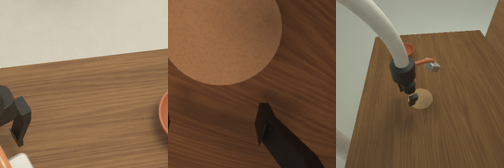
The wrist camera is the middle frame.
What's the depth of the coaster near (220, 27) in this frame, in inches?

5.3 in

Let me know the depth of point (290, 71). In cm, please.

17.6 cm

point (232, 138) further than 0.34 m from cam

No

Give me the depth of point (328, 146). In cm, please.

28.0 cm

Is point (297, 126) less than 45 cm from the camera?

Yes

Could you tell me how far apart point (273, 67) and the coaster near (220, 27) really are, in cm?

6.4 cm

